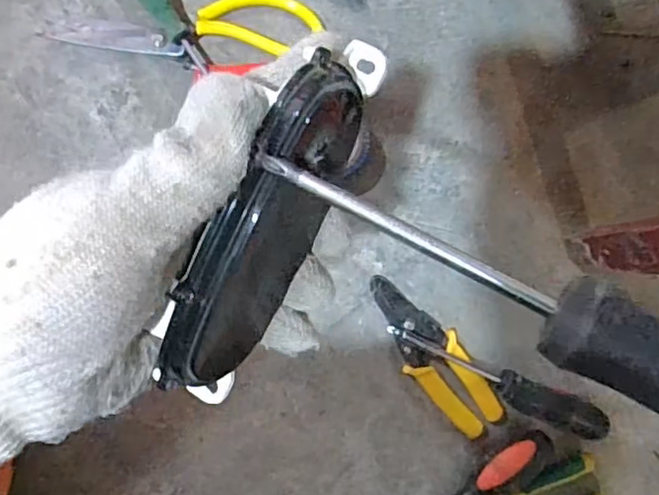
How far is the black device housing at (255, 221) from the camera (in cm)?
22.6
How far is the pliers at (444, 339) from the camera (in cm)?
53.7
